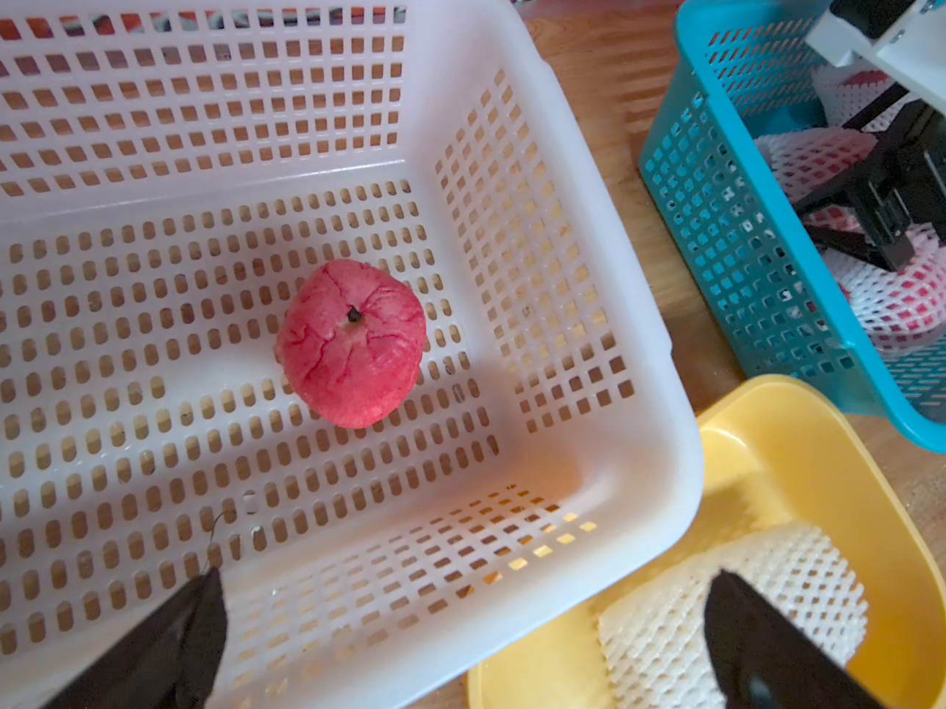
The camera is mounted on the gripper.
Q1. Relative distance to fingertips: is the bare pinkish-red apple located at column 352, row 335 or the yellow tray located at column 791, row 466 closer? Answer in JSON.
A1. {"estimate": "bare pinkish-red apple"}

